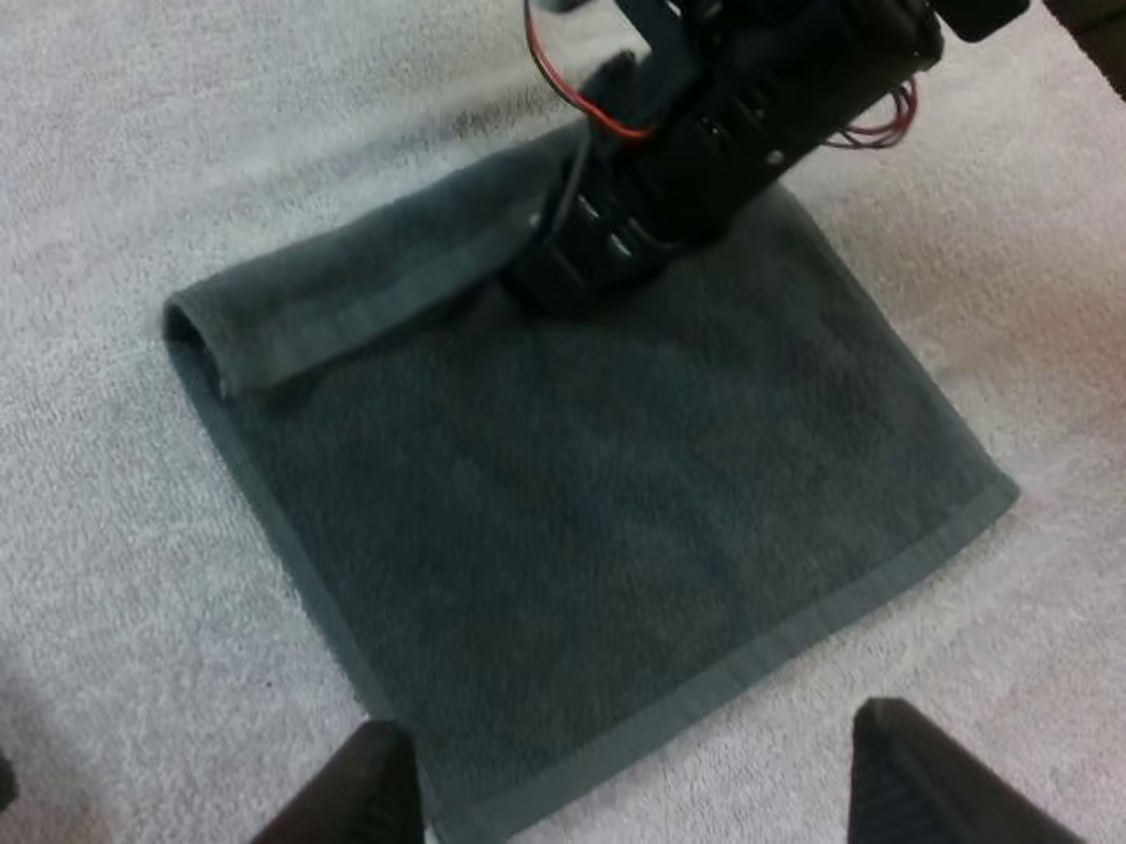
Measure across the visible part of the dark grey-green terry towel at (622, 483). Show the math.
Actual span ~ 23.3 cm
Edge pixels: (448, 180), (742, 690)
Apparent span = sqrt((742 - 448)**2 + (690 - 180)**2) = 589 px
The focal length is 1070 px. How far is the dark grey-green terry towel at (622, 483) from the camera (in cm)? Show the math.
Distance = focal length * actual span / apparent span = 1070 * 23.3 / 589 = 42.3 cm
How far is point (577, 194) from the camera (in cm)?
38.6
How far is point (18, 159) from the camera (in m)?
0.393
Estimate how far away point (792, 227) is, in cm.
49.0
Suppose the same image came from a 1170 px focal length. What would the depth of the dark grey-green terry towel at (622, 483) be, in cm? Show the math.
Distance = focal length * actual span / apparent span = 1170 * 23.3 / 589 = 46.3 cm
